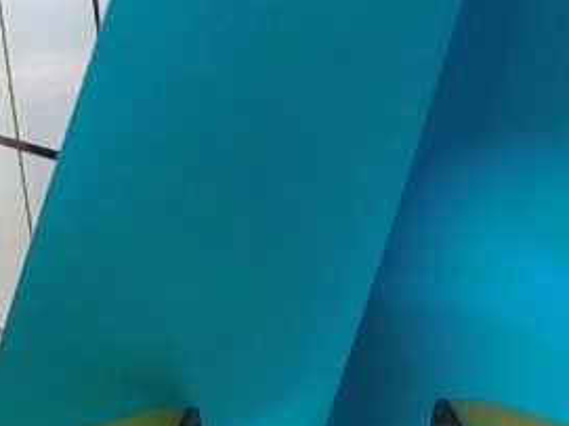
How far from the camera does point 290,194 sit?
9.5 centimetres

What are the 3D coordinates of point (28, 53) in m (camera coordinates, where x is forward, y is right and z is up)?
(0.297, -0.093, 0.058)

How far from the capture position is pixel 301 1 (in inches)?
3.38

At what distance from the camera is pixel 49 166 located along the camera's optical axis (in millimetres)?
303

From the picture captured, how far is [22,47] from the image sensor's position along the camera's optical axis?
0.303m

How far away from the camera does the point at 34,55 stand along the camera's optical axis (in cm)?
29.3

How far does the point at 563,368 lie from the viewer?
11.7 centimetres

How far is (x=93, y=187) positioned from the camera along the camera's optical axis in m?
0.082

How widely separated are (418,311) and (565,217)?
0.114 ft

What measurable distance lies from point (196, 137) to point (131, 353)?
2.4cm

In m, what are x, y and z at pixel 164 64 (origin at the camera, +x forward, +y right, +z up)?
(0.080, -0.012, 0.015)

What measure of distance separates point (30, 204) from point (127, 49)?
271mm

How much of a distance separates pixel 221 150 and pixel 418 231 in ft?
0.184

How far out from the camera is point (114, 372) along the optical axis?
0.297 ft

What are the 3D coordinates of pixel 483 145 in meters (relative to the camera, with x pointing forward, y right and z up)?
(0.120, 0.029, 0.010)

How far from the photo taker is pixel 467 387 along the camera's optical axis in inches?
5.24
